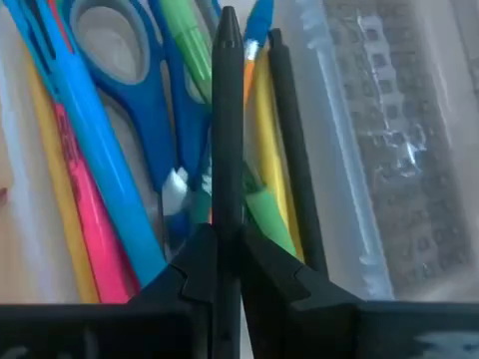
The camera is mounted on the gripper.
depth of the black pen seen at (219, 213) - 10 cm
